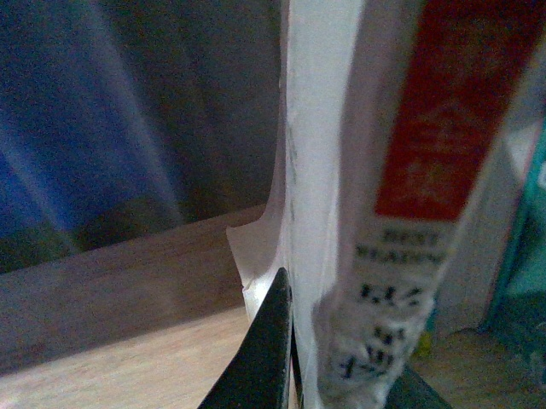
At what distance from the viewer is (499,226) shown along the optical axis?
0.485 feet

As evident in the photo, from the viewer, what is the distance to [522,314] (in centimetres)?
16.0

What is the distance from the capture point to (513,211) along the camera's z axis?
0.143 metres

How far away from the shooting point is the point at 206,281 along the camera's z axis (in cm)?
28.1

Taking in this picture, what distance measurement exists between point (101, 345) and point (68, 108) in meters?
0.236

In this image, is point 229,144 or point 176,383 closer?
point 176,383

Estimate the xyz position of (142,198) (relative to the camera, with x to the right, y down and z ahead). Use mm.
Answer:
(-154, -12, 400)

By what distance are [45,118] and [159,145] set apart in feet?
0.368

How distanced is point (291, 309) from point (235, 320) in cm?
17.5

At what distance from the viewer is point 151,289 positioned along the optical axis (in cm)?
28.6

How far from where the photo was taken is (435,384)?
0.177 metres

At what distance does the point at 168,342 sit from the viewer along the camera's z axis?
0.235m

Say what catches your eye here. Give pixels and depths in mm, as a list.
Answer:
- thicker teal book [524, 256]: 145 mm

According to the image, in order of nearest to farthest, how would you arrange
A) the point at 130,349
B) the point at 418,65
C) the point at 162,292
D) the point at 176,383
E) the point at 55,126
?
the point at 418,65
the point at 176,383
the point at 130,349
the point at 162,292
the point at 55,126

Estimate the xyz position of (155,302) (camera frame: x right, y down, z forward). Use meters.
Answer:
(-0.093, 0.075, 0.271)

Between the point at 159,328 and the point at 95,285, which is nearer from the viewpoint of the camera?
the point at 159,328

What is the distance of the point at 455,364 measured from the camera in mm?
183

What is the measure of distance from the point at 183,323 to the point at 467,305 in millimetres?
184
